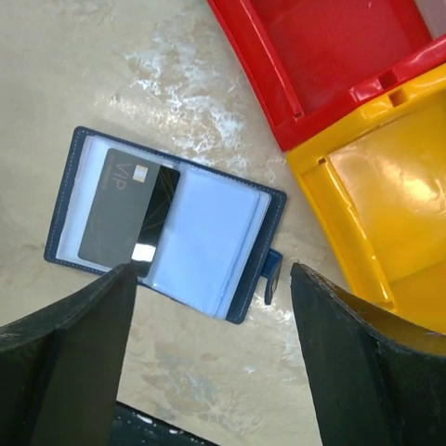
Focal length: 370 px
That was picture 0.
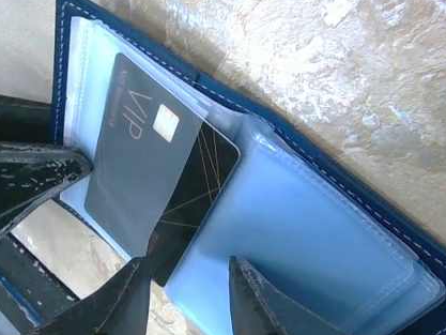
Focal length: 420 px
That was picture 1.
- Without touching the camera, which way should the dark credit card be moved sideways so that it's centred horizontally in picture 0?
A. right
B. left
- A.
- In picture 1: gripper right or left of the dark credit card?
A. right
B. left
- A.
